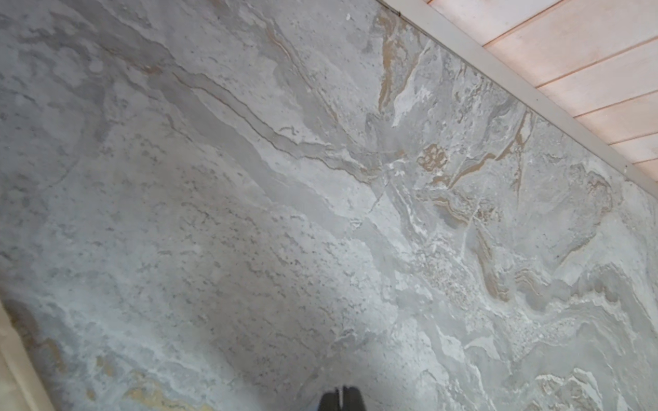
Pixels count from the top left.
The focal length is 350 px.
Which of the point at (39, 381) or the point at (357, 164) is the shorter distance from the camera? point at (39, 381)
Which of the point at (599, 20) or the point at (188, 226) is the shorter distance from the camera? point at (188, 226)
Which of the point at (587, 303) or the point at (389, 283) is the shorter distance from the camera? point at (389, 283)
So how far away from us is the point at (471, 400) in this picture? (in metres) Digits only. 0.225
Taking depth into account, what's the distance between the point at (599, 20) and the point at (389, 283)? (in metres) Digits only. 0.230
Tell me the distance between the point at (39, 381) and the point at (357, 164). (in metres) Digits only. 0.155
